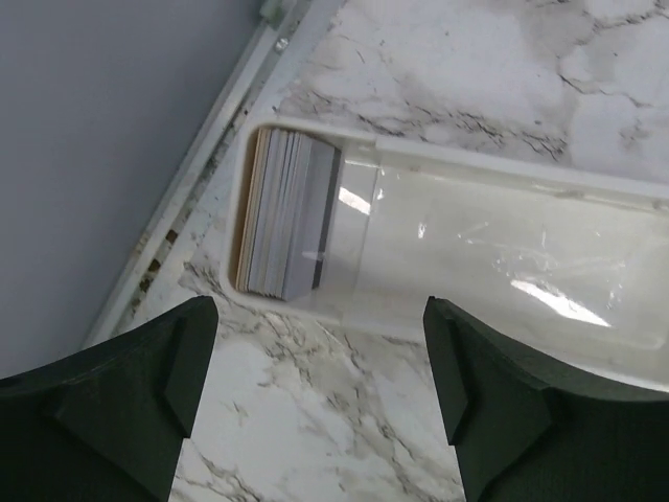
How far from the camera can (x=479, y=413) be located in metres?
0.095

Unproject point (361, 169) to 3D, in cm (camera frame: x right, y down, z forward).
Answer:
(1.5, -5.4, 25.8)

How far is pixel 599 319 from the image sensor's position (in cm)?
24.6

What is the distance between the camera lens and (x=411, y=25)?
24.8 centimetres

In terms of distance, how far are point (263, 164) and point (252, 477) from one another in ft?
0.737

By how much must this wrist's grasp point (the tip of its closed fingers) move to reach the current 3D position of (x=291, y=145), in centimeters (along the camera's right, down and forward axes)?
(-1.8, -7.6, 6.4)

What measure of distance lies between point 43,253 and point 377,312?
0.672 ft

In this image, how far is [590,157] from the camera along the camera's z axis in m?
0.242

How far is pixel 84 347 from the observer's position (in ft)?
1.091

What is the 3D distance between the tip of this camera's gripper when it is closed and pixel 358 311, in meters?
0.122

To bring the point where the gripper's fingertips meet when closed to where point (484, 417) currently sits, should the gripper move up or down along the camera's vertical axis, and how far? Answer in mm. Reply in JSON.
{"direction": "down", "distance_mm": 18}

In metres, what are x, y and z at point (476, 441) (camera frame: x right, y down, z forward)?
(0.033, 0.044, 0.097)

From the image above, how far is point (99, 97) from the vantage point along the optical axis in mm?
209

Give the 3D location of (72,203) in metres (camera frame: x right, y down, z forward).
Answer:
(-0.154, -0.031, 0.236)

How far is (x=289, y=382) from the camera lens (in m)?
0.283

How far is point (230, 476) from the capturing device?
0.976 ft

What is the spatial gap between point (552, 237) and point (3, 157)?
0.944ft

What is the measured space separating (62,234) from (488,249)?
0.846ft

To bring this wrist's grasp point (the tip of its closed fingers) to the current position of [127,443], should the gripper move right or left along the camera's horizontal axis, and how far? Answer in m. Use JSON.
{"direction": "left", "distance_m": 0.038}

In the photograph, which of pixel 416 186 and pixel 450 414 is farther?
pixel 416 186

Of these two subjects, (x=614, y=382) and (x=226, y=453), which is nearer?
(x=614, y=382)

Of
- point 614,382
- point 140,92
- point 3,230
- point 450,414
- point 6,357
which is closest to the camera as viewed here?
point 614,382

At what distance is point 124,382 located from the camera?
85mm

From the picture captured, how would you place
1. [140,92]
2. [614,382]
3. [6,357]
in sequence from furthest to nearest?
1. [6,357]
2. [140,92]
3. [614,382]

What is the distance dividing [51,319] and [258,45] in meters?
0.239

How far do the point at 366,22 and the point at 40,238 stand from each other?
0.231 metres

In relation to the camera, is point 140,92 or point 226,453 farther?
point 226,453
